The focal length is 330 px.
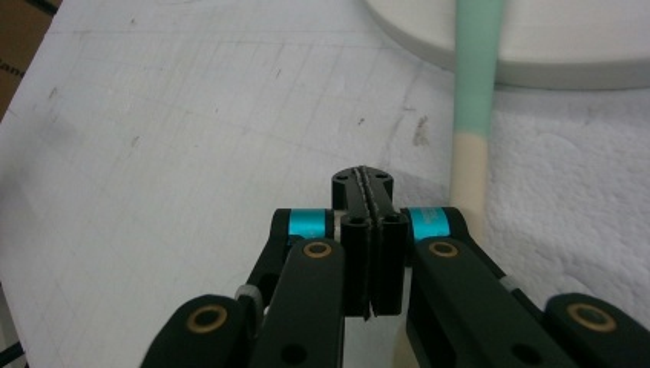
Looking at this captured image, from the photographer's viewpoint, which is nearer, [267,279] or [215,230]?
[267,279]

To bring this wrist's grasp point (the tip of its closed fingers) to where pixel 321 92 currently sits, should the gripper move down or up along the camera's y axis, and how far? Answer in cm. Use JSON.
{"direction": "up", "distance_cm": 4.4}

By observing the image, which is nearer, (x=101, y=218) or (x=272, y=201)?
(x=272, y=201)

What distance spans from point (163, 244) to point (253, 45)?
0.115 m

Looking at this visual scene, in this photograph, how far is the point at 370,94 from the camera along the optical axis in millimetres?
125

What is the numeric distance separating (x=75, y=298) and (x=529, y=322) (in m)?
0.247

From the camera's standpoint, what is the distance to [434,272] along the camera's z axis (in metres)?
0.061

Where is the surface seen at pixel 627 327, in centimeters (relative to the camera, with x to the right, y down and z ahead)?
(4.5, 2.2, 4.9)

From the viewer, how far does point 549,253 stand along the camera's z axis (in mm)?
80

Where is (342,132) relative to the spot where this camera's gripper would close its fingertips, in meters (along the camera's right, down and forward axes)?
(-0.002, -0.026, 0.015)

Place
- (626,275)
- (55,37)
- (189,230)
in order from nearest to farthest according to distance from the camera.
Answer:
(626,275) < (189,230) < (55,37)

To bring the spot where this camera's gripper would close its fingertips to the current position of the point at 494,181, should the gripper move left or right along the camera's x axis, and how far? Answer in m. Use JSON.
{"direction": "right", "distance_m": 0.038}

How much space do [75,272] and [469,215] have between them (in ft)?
0.799

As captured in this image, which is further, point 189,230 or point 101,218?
point 101,218

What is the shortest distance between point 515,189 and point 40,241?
0.334m

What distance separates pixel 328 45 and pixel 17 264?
31.8 centimetres

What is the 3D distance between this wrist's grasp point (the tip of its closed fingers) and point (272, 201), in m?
0.039

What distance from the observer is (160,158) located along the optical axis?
0.652 ft

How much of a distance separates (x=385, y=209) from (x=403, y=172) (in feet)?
0.112

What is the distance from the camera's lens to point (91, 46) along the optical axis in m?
0.347

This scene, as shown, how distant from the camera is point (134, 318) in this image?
0.165 meters

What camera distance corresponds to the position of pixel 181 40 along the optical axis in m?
0.233

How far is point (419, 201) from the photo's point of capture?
0.103m

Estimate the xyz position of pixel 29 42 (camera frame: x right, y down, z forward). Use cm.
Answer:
(-133.1, -63.5, 149.2)

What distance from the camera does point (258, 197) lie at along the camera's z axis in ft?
0.466

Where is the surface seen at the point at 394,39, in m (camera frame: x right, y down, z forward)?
(0.026, -0.055, 0.126)

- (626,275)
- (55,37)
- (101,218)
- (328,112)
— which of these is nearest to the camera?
(626,275)
